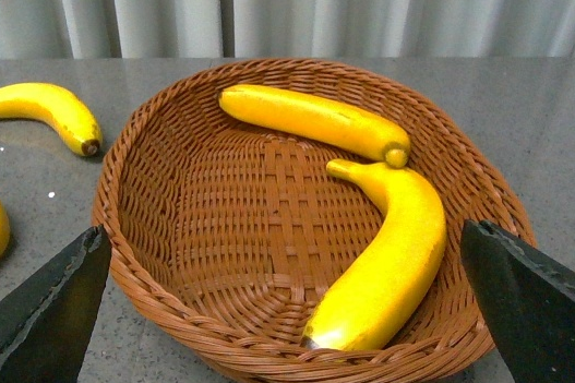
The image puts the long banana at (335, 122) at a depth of 37.9 cm.
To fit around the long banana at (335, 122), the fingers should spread 3.9 cm.
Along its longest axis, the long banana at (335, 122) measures 17.5 cm.
